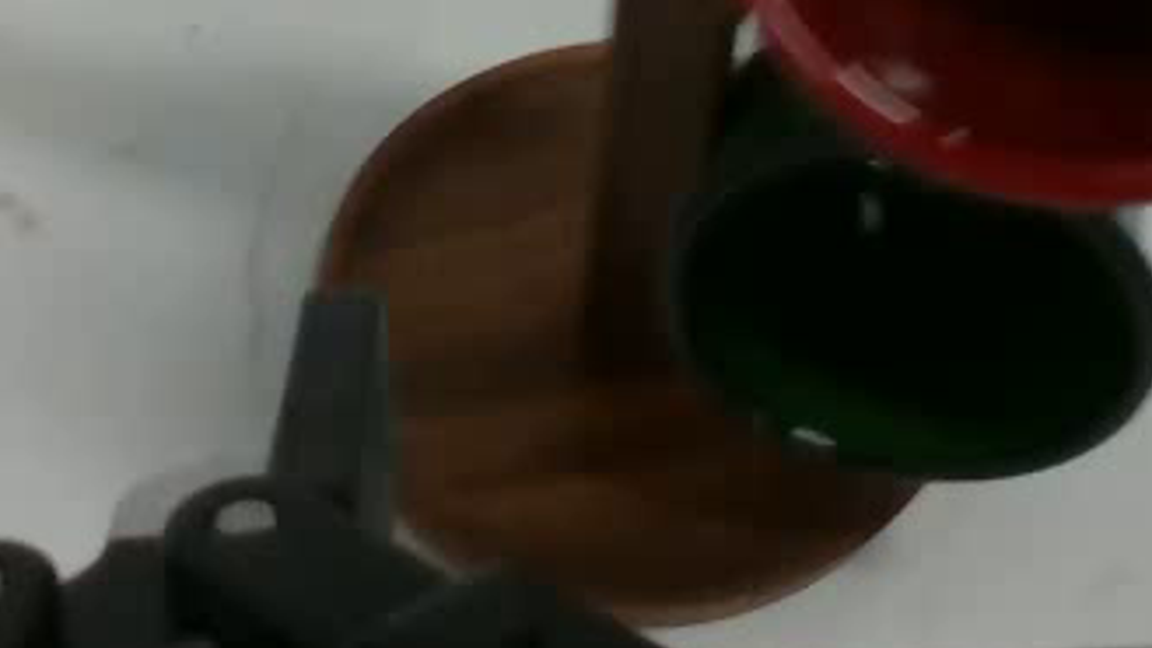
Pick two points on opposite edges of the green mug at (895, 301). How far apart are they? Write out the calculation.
Actual size ≈ 8.5 cm
Endpoints: (697, 211), (1134, 410)
Apparent size = √((1134 - 697)² + (410 - 211)²) = 480 px
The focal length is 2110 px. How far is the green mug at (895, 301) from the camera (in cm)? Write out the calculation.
Distance from the camera = focal length · actual size / apparent size = 2110 · 8.5 / 480 = 37.4 cm
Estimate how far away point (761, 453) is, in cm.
44.8
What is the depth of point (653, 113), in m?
0.39
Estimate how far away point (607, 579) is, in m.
0.43
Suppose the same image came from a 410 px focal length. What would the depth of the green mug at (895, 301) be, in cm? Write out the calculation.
Distance from the camera = focal length · actual size / apparent size = 410 · 8.5 / 480 = 7.3 cm
